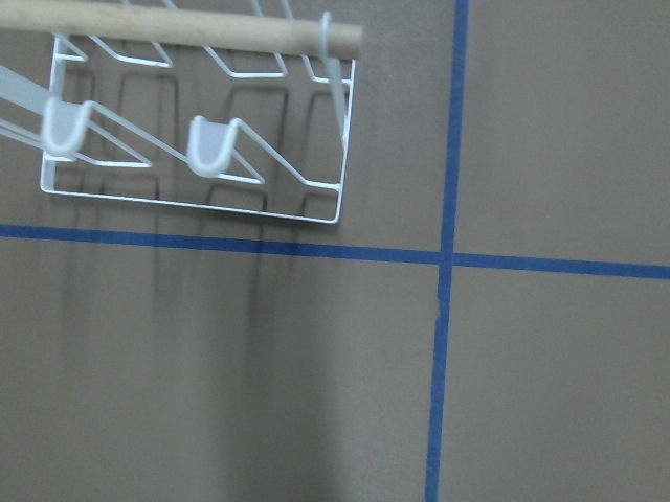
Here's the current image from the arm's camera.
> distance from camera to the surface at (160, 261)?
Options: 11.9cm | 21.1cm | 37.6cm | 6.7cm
37.6cm
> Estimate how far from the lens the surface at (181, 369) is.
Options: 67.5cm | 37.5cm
37.5cm
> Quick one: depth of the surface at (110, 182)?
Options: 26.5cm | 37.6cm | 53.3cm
37.6cm
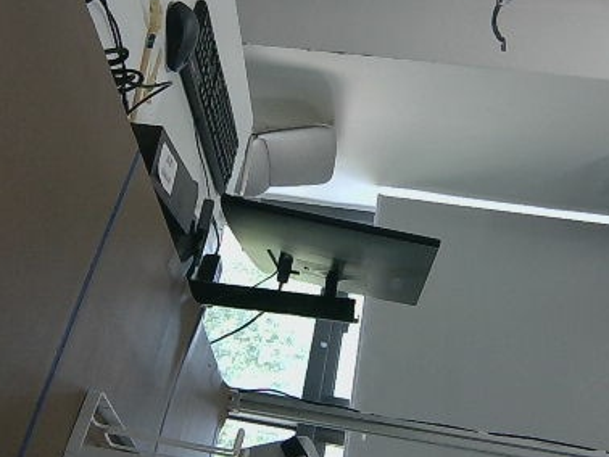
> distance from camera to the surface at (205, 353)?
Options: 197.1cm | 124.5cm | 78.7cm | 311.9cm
124.5cm
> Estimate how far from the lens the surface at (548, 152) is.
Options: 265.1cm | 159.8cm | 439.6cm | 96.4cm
265.1cm
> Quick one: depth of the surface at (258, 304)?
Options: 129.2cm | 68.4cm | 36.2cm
129.2cm
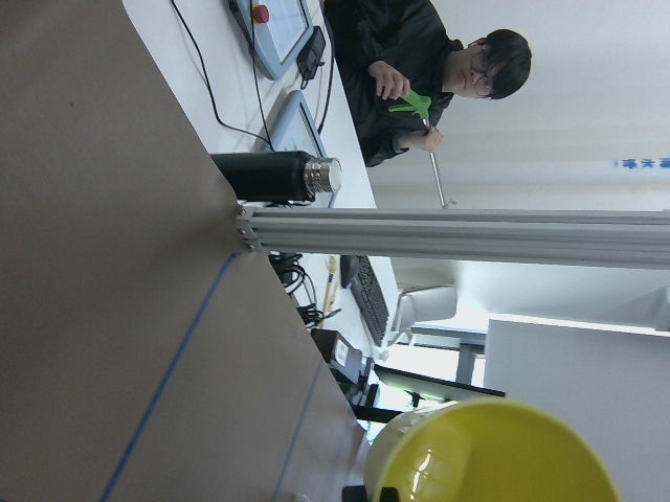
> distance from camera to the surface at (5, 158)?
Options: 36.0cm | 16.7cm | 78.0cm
36.0cm
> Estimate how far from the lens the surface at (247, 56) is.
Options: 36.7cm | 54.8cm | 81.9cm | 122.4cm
81.9cm
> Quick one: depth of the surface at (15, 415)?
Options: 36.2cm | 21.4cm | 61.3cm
36.2cm
